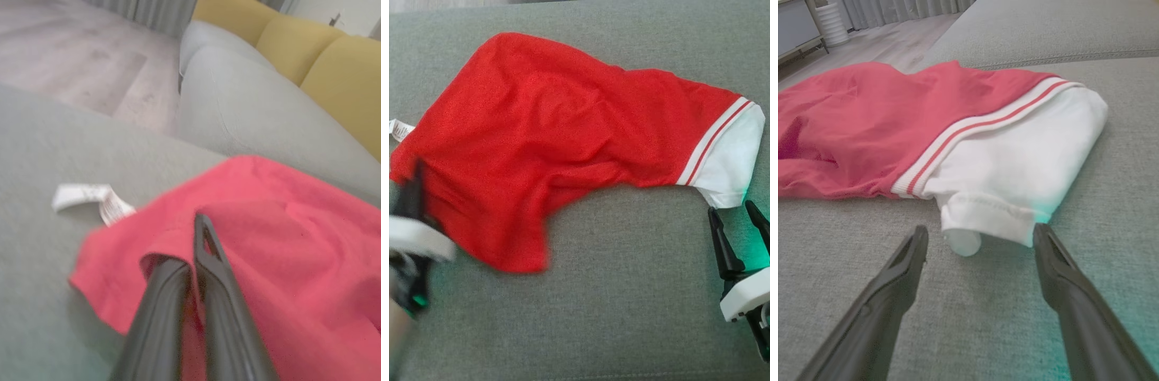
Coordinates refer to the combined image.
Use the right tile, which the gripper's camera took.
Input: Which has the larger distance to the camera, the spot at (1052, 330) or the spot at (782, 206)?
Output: From the camera's viewpoint, the farther of the spot at (1052, 330) and the spot at (782, 206) is the spot at (782, 206).
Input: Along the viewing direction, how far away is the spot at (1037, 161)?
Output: Judging by eye, the spot at (1037, 161) is 14.3 centimetres from the camera.
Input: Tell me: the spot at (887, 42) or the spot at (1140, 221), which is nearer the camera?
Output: From the camera's viewpoint, the closer of the spot at (887, 42) and the spot at (1140, 221) is the spot at (1140, 221).
